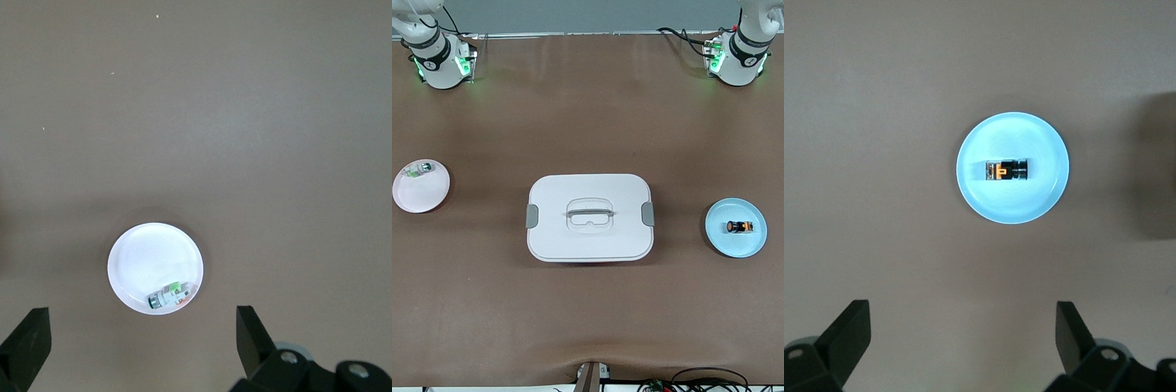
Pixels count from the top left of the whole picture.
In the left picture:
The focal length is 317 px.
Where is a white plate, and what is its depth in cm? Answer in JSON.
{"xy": [146, 261], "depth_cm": 61.1}
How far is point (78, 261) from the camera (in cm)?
62.5
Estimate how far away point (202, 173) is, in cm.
59.4
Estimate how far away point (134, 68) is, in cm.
57.6
